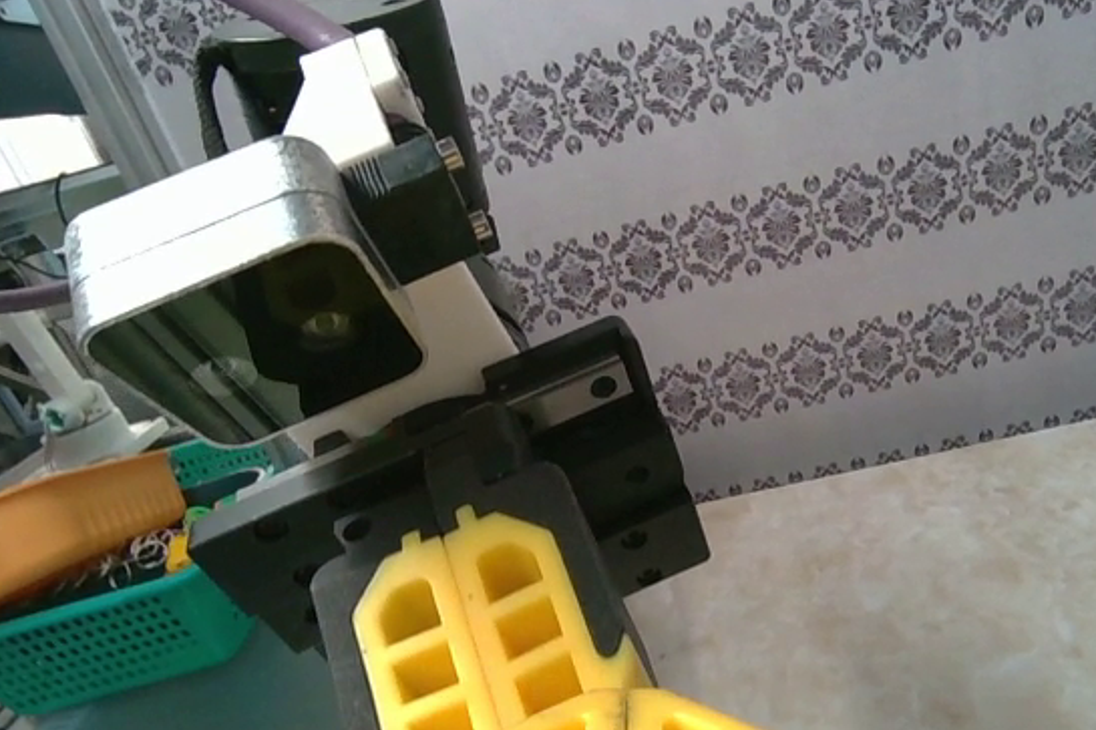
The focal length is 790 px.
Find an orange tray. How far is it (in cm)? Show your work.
Position in the image: (47, 525)
Edge pixels: (57, 475), (86, 563)
Apparent size = sqrt((86 - 57)**2 + (563 - 475)**2) = 93 px
Actual size ~ 7.4 cm
Depth = focal length * actual size / apparent size = 790 * 7.4 / 93 = 62.9 cm
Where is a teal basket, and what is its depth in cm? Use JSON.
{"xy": [135, 636], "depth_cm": 62.6}
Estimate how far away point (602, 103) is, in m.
0.617
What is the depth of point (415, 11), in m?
0.190
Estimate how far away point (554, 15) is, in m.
0.590
